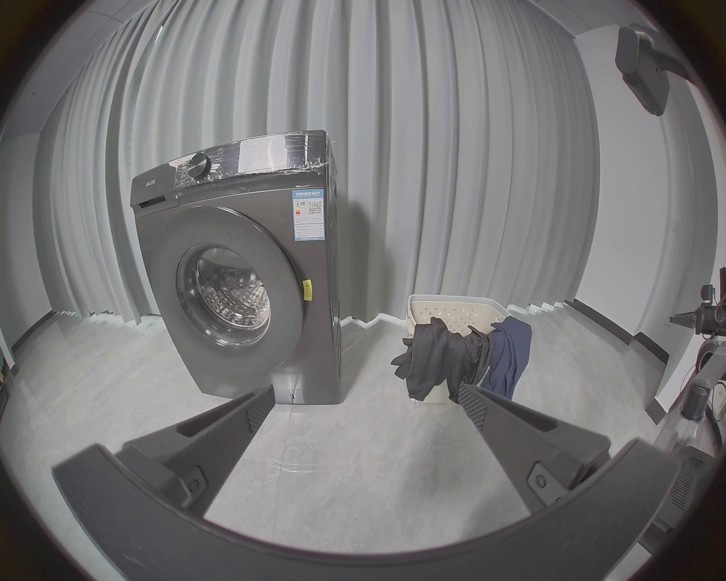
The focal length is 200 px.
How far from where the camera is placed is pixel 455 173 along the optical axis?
2.943ft

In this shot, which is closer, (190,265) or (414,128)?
(190,265)

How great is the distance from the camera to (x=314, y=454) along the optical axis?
0.493 m

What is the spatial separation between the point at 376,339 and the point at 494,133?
1390 mm

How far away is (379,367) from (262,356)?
537 millimetres

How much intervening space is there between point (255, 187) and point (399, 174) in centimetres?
77.6

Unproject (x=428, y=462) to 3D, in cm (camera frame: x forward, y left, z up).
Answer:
(46.4, -20.4, -52.6)

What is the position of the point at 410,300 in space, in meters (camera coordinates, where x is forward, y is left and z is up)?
(0.741, -0.185, -0.039)

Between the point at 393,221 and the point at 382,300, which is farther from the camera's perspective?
the point at 382,300

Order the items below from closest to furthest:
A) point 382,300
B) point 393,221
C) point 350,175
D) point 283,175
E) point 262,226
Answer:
point 283,175 → point 262,226 → point 350,175 → point 393,221 → point 382,300

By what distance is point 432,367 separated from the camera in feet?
1.705

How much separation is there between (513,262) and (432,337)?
3.592ft

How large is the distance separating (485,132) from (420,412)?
1.396 meters

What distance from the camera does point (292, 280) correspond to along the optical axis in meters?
0.403

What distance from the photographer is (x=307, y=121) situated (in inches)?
29.53

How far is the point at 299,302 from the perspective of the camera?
0.424m

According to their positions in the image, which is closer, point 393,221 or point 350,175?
point 350,175

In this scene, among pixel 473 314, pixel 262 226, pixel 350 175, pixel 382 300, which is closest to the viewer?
pixel 262 226

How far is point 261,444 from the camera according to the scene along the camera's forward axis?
19.60 inches

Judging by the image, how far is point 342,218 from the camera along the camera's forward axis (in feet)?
3.145

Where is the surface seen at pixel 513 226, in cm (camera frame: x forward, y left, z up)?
(105.8, -99.0, 41.5)

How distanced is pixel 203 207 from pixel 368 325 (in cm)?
100.3

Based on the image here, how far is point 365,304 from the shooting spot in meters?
1.120
